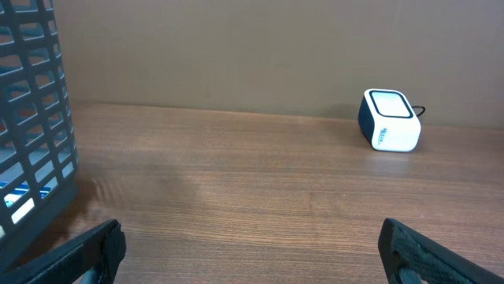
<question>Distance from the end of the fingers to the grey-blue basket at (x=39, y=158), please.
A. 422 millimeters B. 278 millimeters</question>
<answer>B</answer>
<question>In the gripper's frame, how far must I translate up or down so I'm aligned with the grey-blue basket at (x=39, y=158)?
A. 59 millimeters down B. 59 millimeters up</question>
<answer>A</answer>
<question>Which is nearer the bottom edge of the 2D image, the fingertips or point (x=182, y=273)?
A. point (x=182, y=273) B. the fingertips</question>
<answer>A</answer>
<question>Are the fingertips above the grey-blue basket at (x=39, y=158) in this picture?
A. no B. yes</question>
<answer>A</answer>
